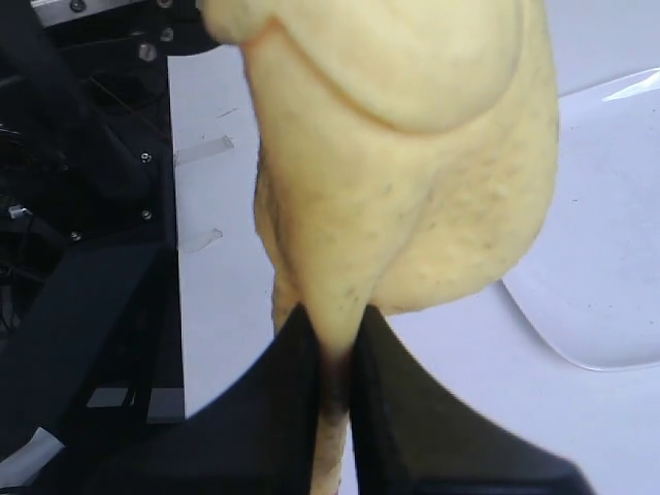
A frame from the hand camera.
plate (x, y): (608,259)
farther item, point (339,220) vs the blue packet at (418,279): Blue packet not found
